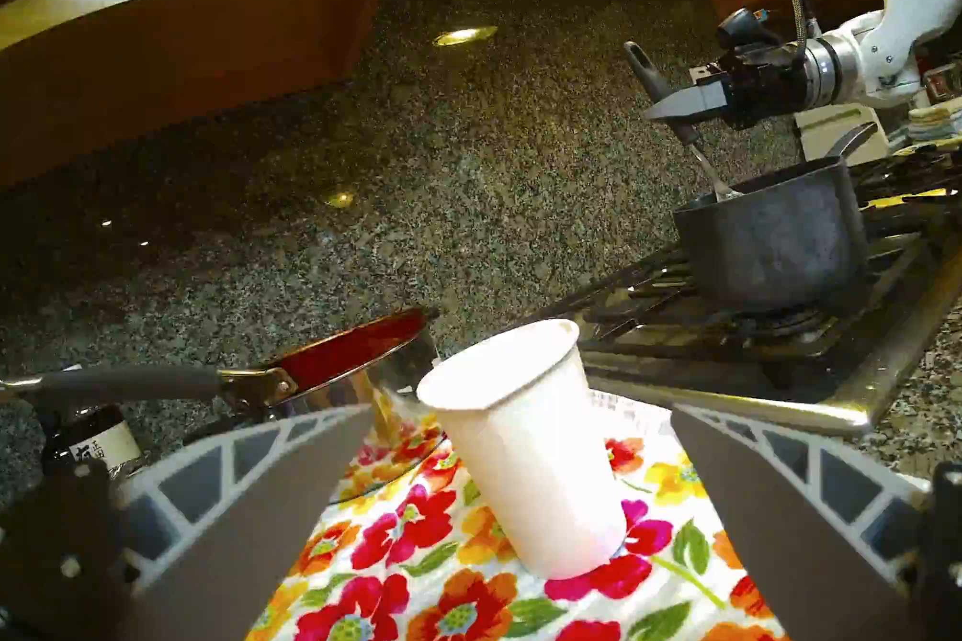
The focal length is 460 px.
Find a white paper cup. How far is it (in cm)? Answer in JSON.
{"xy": [524, 445], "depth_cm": 18.9}
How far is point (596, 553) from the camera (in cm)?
21.1
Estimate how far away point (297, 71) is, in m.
0.572
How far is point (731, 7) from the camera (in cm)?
102.3
